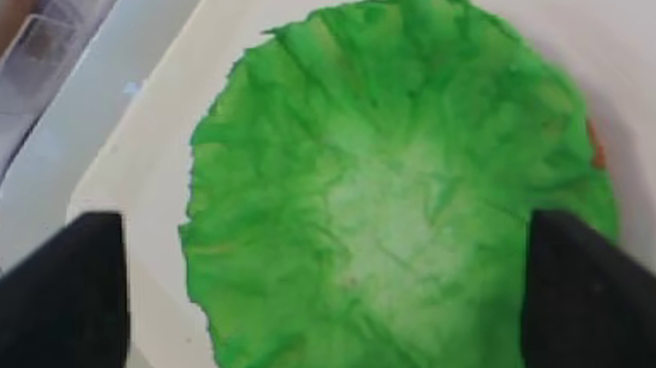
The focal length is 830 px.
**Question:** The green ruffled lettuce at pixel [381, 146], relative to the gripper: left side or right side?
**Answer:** right

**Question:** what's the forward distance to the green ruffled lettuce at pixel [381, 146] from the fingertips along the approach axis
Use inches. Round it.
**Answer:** 4 in

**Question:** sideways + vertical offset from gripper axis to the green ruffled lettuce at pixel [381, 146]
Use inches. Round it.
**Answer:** 1 in to the right, then 1 in down

